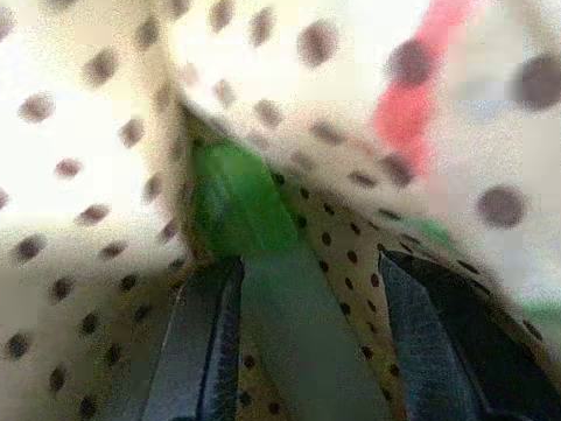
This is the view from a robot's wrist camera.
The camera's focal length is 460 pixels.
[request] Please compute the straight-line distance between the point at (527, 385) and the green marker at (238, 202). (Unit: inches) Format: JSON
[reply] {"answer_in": 2.5}
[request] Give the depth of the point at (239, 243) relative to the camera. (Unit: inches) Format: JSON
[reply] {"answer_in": 4.0}
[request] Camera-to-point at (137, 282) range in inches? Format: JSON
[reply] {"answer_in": 3.4}
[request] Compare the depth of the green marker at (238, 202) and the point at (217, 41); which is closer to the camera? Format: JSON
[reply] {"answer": "point at (217, 41)"}
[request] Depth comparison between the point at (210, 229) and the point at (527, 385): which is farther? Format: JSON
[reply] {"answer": "point at (210, 229)"}
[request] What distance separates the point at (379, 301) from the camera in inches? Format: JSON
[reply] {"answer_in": 4.4}
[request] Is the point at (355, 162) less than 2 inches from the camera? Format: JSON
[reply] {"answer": false}
